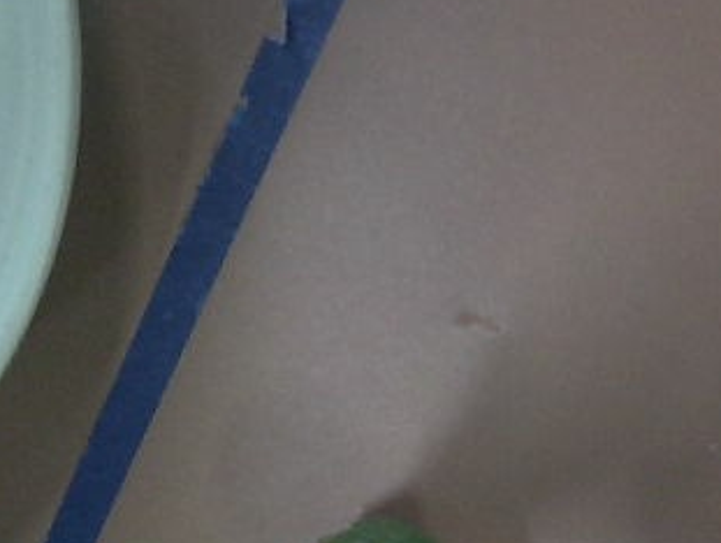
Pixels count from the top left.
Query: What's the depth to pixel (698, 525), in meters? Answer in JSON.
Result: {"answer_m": 0.178}
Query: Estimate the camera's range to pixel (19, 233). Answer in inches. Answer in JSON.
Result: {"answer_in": 7.0}
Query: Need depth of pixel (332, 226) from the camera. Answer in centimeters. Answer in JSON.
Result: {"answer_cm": 18.4}
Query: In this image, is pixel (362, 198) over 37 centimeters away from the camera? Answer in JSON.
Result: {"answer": false}
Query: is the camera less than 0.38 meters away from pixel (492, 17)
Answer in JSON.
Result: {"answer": true}
